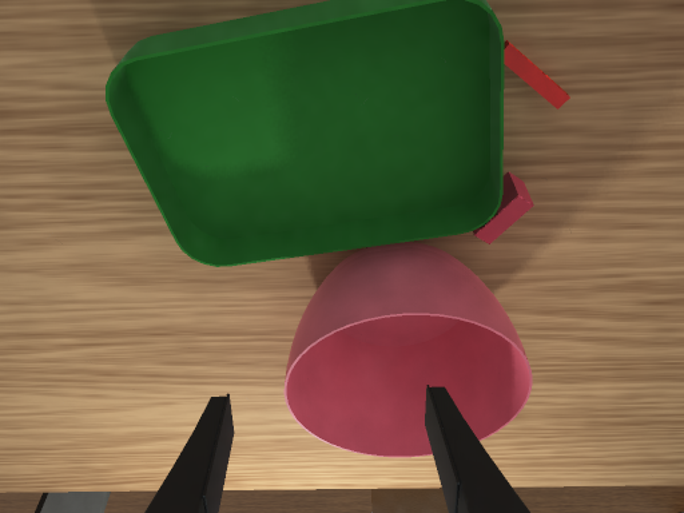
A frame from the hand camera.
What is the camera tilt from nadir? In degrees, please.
42
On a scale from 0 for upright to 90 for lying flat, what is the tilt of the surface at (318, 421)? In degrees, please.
3
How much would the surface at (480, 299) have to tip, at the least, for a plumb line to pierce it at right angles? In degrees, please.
83
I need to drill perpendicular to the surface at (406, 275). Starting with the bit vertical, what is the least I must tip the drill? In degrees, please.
80
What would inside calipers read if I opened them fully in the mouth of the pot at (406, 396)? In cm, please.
23.7
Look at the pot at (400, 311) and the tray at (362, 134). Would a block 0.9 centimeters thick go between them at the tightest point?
Yes
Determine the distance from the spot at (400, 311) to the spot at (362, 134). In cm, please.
16.4
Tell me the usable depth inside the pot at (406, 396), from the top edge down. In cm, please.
13.2
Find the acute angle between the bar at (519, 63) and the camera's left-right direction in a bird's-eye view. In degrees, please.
36
